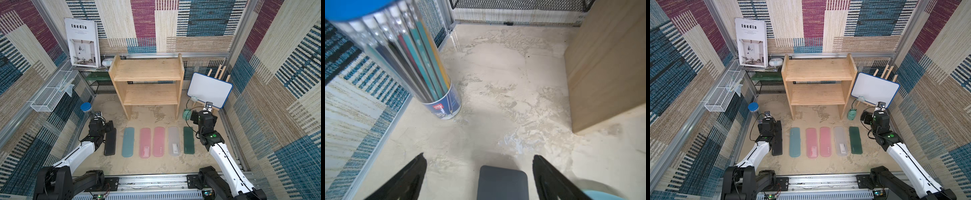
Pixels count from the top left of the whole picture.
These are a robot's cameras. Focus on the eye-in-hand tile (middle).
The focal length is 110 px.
how far ahead along the gripper direction is the black case at pixel (502, 183)
Around 30 mm
Relative to the hand, does the black case at pixel (502, 183) fall on the left or right?
Right
Give the vertical distance between the gripper's pointing direction and the black case at pixel (502, 183) in the hand-mounted camera view.
Down by 92 mm
